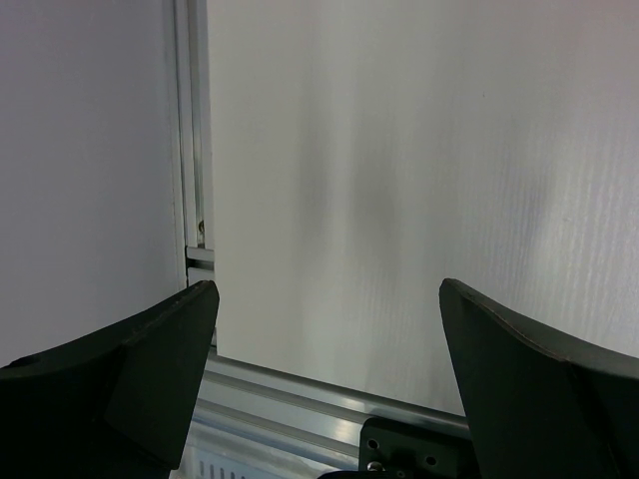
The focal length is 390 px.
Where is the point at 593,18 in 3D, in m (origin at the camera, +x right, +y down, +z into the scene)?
(0.131, -0.108, 0.188)

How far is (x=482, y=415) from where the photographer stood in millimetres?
108

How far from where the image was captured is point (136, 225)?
32.9cm

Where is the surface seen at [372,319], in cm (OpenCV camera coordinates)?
(3.3, 5.4, 26.4)

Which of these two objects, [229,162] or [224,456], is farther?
[224,456]

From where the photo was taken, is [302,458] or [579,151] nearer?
[579,151]

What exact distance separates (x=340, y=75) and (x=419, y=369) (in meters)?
0.196

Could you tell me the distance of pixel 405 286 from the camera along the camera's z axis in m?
0.251

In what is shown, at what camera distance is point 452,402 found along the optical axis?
0.255 m

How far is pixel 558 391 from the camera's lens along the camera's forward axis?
7.1 centimetres

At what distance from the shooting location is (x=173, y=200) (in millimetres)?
342

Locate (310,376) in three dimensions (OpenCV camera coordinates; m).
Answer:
(-0.011, 0.103, 0.292)

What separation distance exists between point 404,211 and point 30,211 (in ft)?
0.789

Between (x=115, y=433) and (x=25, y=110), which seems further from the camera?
(x=25, y=110)

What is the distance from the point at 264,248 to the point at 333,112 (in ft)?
0.354

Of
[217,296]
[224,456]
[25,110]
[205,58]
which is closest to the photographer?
[217,296]

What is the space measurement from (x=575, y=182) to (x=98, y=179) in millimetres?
316

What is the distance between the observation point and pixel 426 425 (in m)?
0.267

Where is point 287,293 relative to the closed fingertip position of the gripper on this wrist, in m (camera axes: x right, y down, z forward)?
(-0.028, 0.020, 0.136)

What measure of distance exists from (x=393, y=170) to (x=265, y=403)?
21.0 centimetres

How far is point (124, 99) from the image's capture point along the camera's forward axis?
30.0 centimetres

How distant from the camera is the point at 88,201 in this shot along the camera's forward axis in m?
0.286

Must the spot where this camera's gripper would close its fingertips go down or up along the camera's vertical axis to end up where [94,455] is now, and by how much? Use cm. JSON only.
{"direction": "down", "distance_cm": 2.3}

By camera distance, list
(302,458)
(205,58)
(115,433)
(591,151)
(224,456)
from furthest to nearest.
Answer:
(224,456), (302,458), (205,58), (591,151), (115,433)

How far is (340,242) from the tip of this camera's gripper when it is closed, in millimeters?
114

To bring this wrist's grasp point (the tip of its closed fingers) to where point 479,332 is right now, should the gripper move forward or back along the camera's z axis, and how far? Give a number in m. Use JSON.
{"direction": "back", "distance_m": 0.041}

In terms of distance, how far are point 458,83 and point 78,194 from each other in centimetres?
26.5
